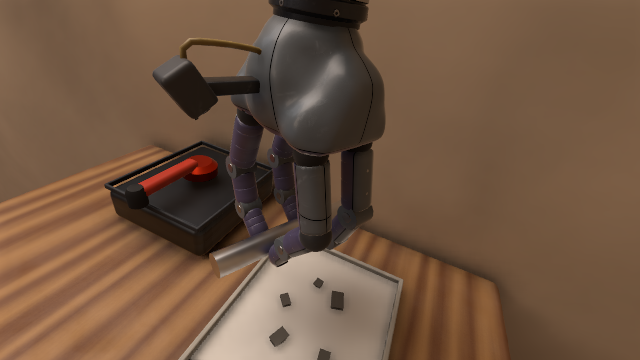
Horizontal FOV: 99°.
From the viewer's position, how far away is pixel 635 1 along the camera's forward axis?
0.239 metres

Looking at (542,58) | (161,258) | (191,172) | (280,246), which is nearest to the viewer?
(280,246)

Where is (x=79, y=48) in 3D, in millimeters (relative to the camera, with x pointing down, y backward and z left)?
(-263, -547, 481)

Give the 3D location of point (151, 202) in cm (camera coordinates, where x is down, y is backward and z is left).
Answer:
(3.0, -36.4, 22.4)

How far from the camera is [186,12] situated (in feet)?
1.367

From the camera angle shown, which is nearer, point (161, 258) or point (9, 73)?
point (161, 258)

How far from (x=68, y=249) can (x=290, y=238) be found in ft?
1.075

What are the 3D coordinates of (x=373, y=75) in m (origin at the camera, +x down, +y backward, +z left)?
(-0.059, -0.154, -0.030)

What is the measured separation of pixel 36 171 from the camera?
0.893 m

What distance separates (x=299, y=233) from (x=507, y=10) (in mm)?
301

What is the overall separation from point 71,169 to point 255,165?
85.1cm

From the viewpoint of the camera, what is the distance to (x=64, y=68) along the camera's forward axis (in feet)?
1.951

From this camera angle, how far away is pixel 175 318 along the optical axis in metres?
0.294

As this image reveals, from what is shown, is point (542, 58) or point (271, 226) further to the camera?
point (271, 226)

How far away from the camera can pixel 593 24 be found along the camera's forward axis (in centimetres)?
25.5

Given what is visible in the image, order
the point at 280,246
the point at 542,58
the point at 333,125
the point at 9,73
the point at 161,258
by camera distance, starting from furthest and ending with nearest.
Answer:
the point at 9,73
the point at 161,258
the point at 542,58
the point at 280,246
the point at 333,125

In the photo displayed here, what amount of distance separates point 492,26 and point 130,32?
554 mm

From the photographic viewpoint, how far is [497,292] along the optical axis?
1.297ft

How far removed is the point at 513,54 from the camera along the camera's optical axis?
28.8 centimetres

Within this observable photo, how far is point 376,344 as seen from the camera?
297 millimetres

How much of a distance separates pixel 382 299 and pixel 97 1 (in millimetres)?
667

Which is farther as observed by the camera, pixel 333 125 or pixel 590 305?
pixel 590 305

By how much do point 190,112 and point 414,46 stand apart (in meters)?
0.280
